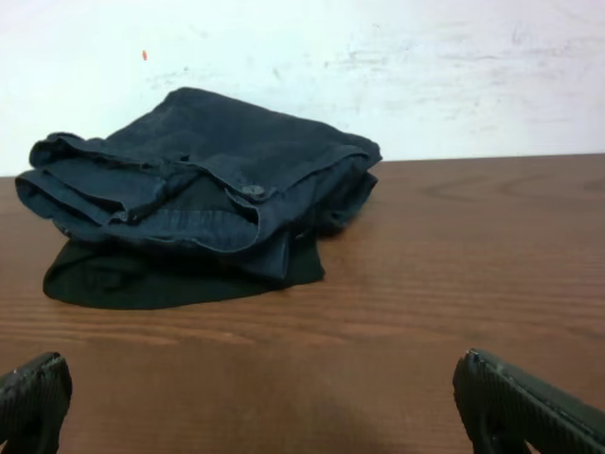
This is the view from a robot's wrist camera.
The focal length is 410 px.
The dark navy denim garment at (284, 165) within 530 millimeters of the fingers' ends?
Yes.

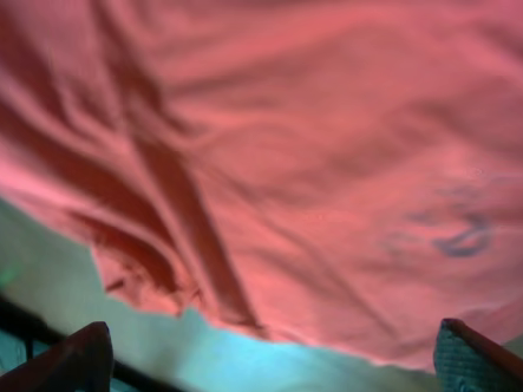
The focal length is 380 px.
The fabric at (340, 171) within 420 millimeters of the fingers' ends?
Yes.

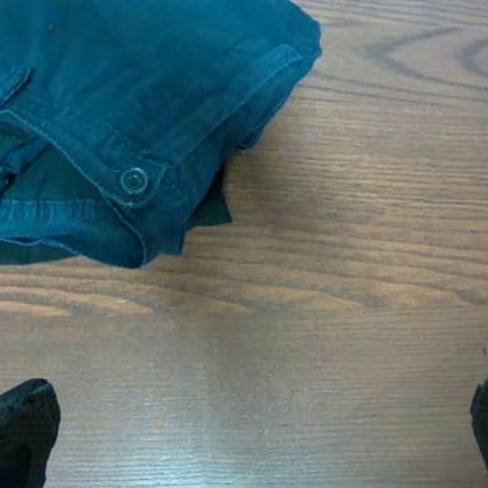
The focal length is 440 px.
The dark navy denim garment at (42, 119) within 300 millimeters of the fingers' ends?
Yes.

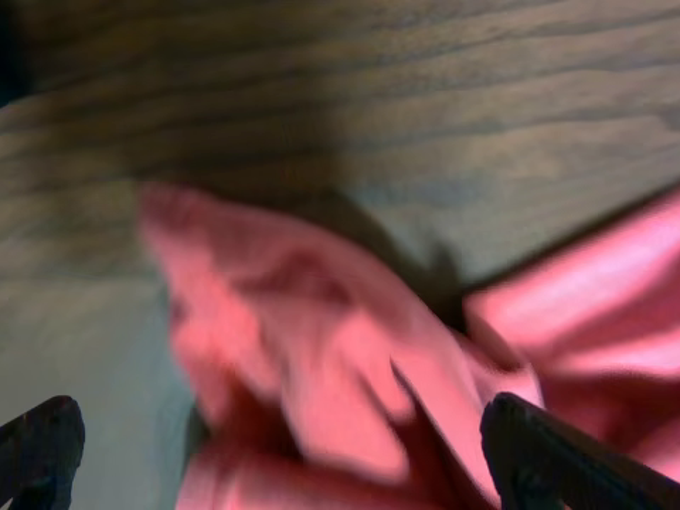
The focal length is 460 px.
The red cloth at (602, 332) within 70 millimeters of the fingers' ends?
No.

